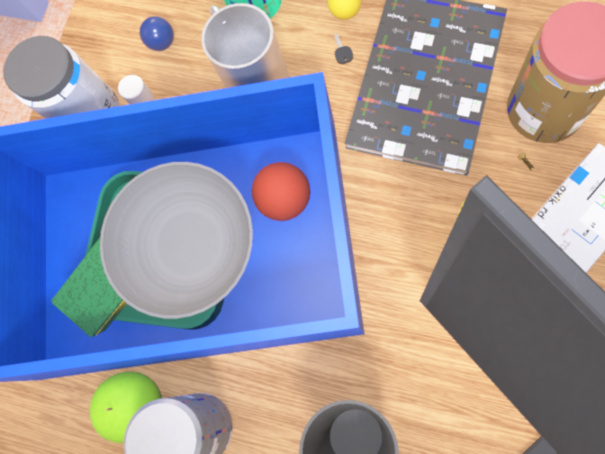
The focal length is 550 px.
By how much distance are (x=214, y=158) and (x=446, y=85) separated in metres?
0.295

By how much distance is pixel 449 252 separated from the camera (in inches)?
11.37

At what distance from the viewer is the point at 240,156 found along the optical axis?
68.5 centimetres

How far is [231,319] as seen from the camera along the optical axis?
2.093 ft

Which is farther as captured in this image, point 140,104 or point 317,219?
point 317,219

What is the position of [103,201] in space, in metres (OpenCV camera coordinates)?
(-0.237, -0.031, 0.676)

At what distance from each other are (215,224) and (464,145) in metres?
0.297

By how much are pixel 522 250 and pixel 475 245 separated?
0.043 m

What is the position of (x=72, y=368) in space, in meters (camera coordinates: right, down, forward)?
(-0.219, 0.135, 0.543)

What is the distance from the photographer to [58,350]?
0.661 m

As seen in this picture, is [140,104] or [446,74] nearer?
[140,104]

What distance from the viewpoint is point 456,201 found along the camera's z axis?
0.634 meters

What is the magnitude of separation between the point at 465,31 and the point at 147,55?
41.1cm

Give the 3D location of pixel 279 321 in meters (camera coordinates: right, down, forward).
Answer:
(-0.026, 0.106, 0.629)

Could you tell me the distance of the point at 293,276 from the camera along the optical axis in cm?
63.9

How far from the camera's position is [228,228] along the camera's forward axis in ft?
1.938

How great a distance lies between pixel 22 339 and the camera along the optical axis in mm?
624

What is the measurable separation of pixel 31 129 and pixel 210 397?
0.341 meters

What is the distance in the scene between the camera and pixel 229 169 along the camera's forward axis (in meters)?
0.683

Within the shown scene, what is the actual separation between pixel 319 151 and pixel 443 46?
19.9cm
